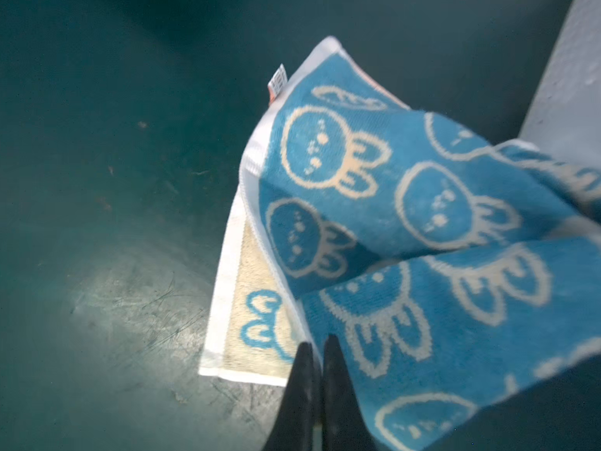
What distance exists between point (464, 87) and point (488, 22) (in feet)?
0.207

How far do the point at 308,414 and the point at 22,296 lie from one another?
233 millimetres

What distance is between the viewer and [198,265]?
195 mm

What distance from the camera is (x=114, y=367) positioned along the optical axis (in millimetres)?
190

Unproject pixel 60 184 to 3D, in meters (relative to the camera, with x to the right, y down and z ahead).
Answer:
(-0.177, -0.029, 0.194)

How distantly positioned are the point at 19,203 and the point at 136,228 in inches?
3.36

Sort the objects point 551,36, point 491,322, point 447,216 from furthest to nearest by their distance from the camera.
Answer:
point 551,36 → point 447,216 → point 491,322

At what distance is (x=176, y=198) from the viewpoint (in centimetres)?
19.7

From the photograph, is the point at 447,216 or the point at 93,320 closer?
the point at 447,216

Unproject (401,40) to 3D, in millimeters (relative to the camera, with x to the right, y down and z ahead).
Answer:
(85, -146, 208)

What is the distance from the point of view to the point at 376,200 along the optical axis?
7.02 inches

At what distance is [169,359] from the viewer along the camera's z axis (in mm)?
192

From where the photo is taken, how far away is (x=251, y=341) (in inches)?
7.49

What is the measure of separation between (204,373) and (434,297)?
161 mm

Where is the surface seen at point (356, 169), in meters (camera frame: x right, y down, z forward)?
(0.039, -0.037, 0.179)

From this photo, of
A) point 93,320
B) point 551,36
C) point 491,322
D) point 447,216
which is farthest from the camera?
point 551,36

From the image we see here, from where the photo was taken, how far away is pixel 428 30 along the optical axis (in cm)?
20.9

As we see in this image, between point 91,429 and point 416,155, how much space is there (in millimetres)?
279

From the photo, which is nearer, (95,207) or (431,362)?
(431,362)

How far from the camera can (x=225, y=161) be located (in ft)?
0.653

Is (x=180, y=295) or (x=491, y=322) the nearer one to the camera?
(x=491, y=322)

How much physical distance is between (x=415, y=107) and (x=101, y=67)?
25.1 centimetres

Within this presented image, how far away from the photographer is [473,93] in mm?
208
